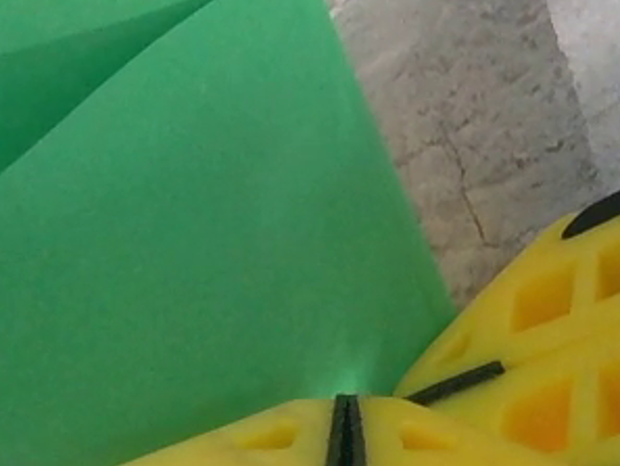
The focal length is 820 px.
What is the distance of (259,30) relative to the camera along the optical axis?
92mm

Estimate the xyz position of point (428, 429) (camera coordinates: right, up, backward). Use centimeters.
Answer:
(1.1, -1.9, -8.1)

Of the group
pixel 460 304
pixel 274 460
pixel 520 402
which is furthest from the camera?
pixel 460 304

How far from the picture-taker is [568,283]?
0.111m

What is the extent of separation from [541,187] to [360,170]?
0.116 feet

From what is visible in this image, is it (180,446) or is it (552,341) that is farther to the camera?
(552,341)

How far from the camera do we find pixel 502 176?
12.0cm

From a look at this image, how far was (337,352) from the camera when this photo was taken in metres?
0.109

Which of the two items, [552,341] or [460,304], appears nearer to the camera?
[552,341]

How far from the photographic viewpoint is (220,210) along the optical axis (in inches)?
3.66

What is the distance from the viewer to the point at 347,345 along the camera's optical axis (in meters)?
0.110

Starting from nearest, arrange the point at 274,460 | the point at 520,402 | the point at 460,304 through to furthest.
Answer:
the point at 274,460 < the point at 520,402 < the point at 460,304

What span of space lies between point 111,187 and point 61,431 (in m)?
0.026

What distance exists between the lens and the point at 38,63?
8.0 cm

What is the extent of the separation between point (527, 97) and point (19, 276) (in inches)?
2.94

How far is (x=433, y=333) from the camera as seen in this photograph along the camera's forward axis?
119 mm

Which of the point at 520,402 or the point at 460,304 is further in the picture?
the point at 460,304

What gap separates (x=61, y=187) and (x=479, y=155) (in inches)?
2.37

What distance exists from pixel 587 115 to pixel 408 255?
0.039 meters

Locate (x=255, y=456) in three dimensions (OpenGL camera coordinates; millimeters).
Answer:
(-5, -20, -76)

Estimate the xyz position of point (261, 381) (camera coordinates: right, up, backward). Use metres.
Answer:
(-0.006, -0.018, -0.102)

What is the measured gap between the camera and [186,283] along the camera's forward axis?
0.304 feet
